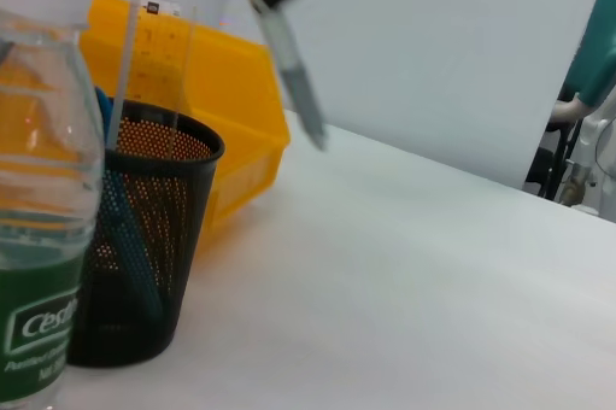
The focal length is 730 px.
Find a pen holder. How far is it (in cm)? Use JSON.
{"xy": [159, 171], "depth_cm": 30.7}
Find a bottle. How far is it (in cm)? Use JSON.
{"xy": [25, 124], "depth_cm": 23.2}
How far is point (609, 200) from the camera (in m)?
1.88
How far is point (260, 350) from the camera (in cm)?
38.2
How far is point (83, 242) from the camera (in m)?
0.26
